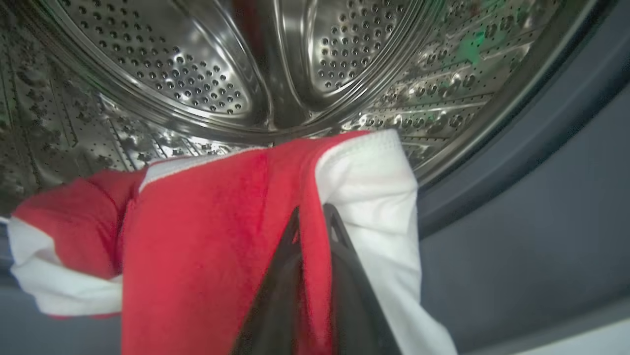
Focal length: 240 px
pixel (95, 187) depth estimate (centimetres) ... 14.4
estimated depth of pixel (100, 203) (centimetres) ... 13.4
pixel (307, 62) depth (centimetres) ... 33.7
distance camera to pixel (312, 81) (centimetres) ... 35.3
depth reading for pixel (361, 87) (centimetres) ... 35.0
